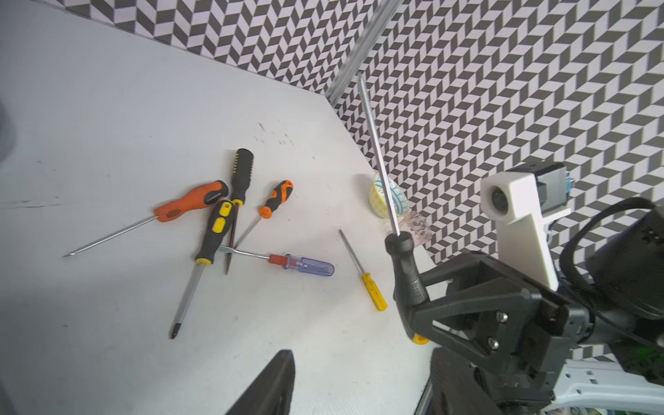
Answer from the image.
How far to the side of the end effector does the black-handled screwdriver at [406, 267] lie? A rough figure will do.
My estimate is 4cm right.
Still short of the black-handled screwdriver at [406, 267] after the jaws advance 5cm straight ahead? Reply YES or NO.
YES
